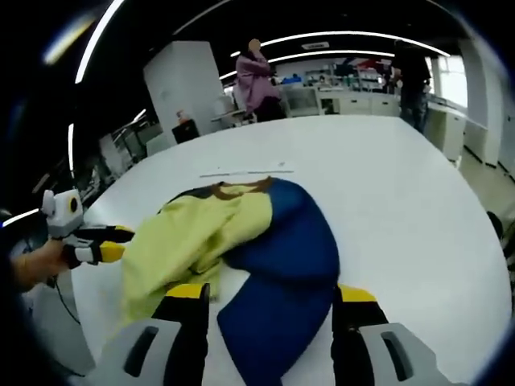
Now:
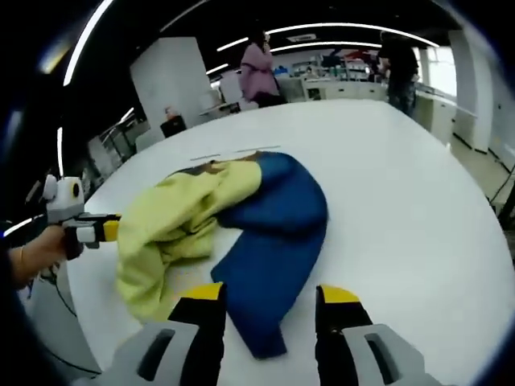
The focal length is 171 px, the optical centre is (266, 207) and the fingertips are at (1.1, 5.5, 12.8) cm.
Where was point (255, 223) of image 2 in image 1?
[264, 269]
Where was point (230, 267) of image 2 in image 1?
[236, 313]
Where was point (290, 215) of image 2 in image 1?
[301, 263]
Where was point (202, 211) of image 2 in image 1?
[209, 252]
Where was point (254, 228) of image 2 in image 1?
[262, 274]
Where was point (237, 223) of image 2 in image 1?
[245, 266]
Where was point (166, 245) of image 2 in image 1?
[172, 284]
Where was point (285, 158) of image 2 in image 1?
[296, 191]
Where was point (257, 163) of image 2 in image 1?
[268, 197]
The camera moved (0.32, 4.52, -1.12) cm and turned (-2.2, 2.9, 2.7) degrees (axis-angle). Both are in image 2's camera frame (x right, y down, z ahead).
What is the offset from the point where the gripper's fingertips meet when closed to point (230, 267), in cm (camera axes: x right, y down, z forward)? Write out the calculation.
Same point in image 1: (236, 313)
Lens distortion: too large to triangulate
Depth: about 16.4 cm
Right of the camera: about -3.7 cm
Down from the camera: about 6.1 cm
Offset = (right, down, depth) - fingertips = (-3.7, 6.1, 16.4) - (1.1, 5.5, 12.8) = (-4.8, 0.6, 3.6) cm
Would the fingertips close on that exact spot? no
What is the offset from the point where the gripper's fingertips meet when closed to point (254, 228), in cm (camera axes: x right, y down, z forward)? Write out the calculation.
Same point in image 1: (262, 274)
Lens distortion: too large to triangulate
Depth: about 19.3 cm
Right of the camera = (x - centre x) * depth / focal length = (254 - 266) * 19.3 / 171 = -1.4 cm
Down from the camera = (y - centre y) * depth / focal length = (228 - 207) * 19.3 / 171 = 2.4 cm
Offset = (right, down, depth) - fingertips = (-1.4, 2.4, 19.3) - (1.1, 5.5, 12.8) = (-2.5, -3.1, 6.5) cm
Would the fingertips close on that exact spot? no
